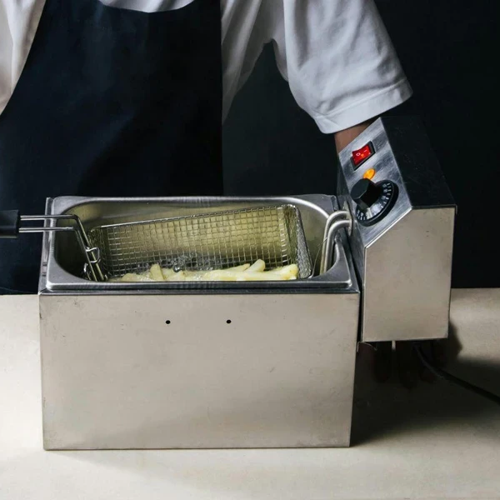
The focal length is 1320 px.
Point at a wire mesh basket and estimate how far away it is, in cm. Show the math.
Location: (205, 241)
Opposite edges: (93, 246), (303, 236)
Size in pixels = sqrt((303 - 93)**2 + (246 - 236)**2) = 210 px
Physical size ~ 23.2 cm
Distance from the camera = focal length * physical size / size in pixels = 1320 * 23.2 / 210 = 145.8 cm
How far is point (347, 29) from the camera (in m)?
1.650
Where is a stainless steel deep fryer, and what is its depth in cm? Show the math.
Location: (236, 326)
Opposite edges: (44, 372), (452, 230)
Size in pixels = sqrt((452 - 44)**2 + (372 - 230)**2) = 432 px
Physical size ~ 42.4 cm
Distance from the camera = focal length * physical size / size in pixels = 1320 * 42.4 / 432 = 129.6 cm
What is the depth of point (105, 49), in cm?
165.7
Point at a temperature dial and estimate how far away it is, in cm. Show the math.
Location: (372, 200)
Opposite edges: (356, 218), (390, 181)
Size in pixels = sqrt((390 - 356)**2 + (218 - 181)**2) = 50 px
Physical size ~ 4.9 cm
Distance from the camera = focal length * physical size / size in pixels = 1320 * 4.9 / 50 = 129.4 cm
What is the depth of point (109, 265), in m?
1.453
